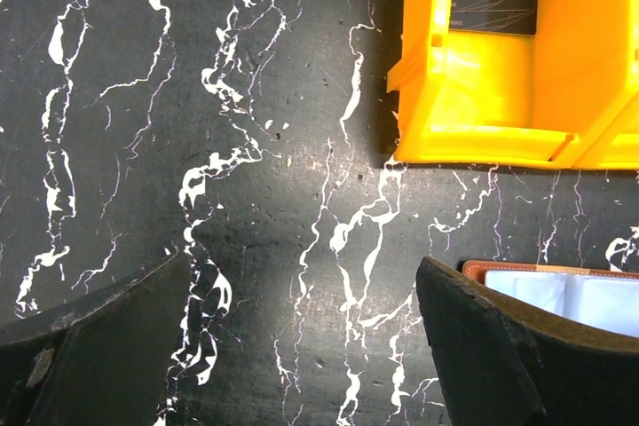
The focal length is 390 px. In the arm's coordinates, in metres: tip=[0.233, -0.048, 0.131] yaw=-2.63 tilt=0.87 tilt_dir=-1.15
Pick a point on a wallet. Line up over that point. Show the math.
Wallet: pixel (580, 288)
Where the gripper would land: (284, 240)
Gap right in the image ≈ 0.208 m
Gap up in the image ≈ -0.033 m
Image right, in the arm's axes = (cos(yaw), sin(yaw)) = (cos(-2.63), sin(-2.63)) = (-0.872, -0.490)
Image up, in the arm's axes = (-sin(yaw), cos(yaw)) = (0.490, -0.872)
Move = gap right · image right + gap up · image up = 0.208 · (-0.872, -0.490) + (-0.033) · (0.490, -0.872) = (-0.198, -0.073) m
New position = tip + move = (0.233, -0.048) + (-0.198, -0.073) = (0.035, -0.121) m
Distance to move = √((-0.198)² + (-0.073)²) = 0.211 m
Lined up to begin with (within 0.02 m)? 0.211 ≥ 0.02, so no
